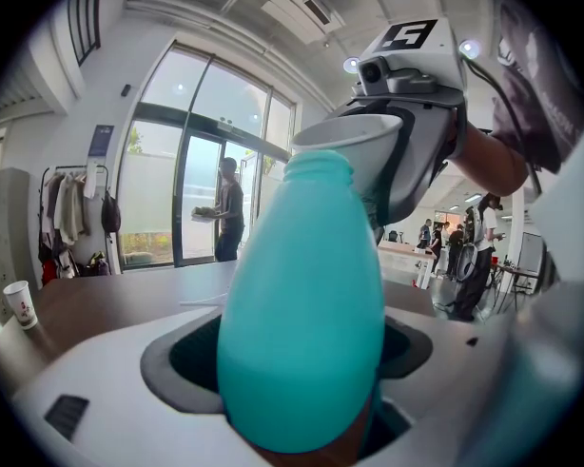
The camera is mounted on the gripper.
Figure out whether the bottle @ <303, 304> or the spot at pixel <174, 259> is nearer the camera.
the bottle @ <303, 304>

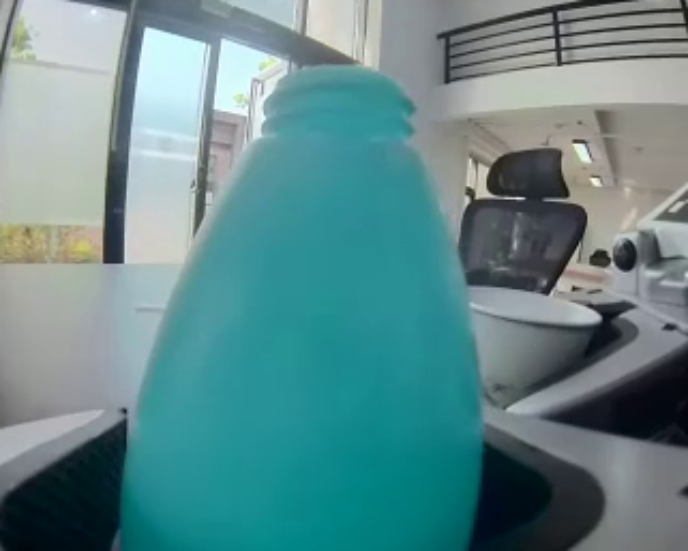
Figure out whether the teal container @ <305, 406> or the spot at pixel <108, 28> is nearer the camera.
the teal container @ <305, 406>

